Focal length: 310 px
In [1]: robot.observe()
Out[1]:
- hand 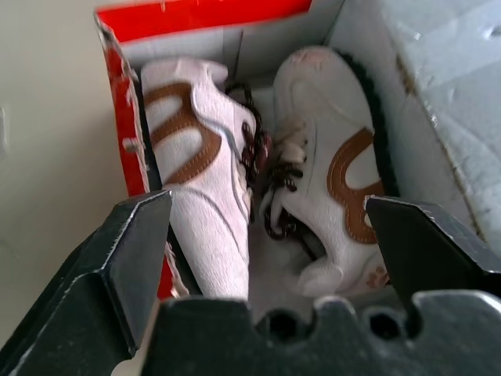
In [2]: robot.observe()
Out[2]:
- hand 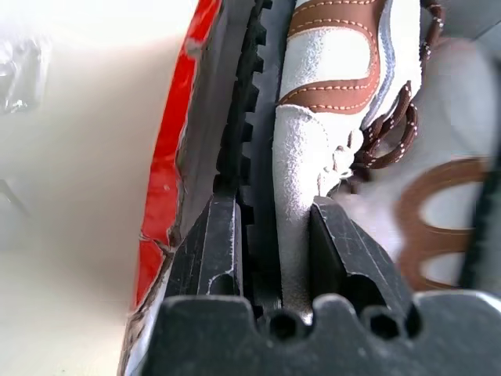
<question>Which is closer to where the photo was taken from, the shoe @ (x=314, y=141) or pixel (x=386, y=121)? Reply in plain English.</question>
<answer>That would be the shoe @ (x=314, y=141).</answer>
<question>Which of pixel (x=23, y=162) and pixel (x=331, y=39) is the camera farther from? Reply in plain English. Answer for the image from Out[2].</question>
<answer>Pixel (x=23, y=162), by depth.</answer>
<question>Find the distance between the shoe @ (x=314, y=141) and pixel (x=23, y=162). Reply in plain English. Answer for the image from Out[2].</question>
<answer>Roughly 170 millimetres.</answer>
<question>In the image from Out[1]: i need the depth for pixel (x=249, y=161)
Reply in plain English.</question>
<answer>Roughly 175 millimetres.</answer>
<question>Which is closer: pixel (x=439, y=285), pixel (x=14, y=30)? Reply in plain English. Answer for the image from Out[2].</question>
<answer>It's pixel (x=439, y=285).</answer>
